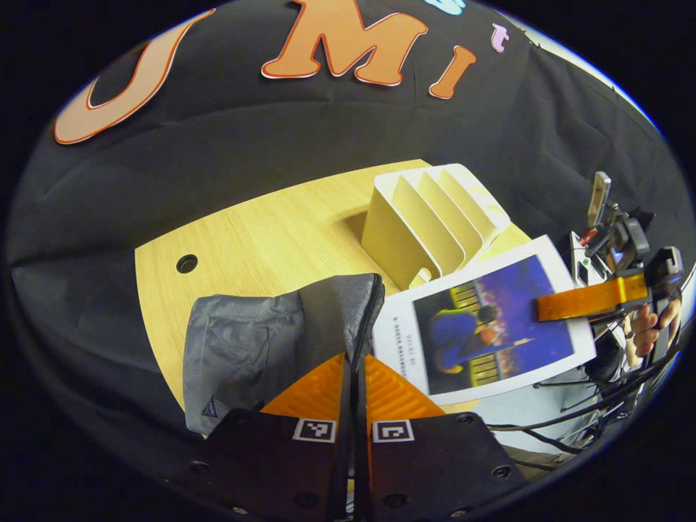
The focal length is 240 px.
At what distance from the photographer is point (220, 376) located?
11.69 inches

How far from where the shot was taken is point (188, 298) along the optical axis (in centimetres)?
39.7

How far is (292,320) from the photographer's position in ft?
1.289

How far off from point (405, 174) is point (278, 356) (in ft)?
1.575

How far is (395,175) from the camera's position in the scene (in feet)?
1.482

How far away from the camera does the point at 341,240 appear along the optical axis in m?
0.561

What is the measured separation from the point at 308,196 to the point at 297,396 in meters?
0.636

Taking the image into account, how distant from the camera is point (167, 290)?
39.5cm

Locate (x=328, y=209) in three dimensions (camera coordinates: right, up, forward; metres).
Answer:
(-0.055, 0.160, 0.622)

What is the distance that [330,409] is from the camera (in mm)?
79

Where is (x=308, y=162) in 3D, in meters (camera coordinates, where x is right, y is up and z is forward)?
(-0.112, 0.319, 0.598)

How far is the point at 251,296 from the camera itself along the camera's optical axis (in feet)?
1.405

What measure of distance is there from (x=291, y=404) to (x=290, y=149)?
1.976 ft

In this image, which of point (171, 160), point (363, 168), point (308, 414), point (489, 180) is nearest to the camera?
point (308, 414)

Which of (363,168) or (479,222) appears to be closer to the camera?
(479,222)

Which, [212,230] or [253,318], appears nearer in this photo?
[253,318]

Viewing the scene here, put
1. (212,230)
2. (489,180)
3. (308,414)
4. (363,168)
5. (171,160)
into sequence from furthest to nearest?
(489,180) → (363,168) → (212,230) → (171,160) → (308,414)

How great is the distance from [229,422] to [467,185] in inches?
27.82

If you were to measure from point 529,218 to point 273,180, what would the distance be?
1449 millimetres

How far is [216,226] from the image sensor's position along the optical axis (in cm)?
52.7

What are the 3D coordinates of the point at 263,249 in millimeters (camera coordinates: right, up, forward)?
(-194, 30, 506)

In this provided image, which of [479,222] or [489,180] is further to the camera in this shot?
[489,180]

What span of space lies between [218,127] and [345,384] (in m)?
0.525
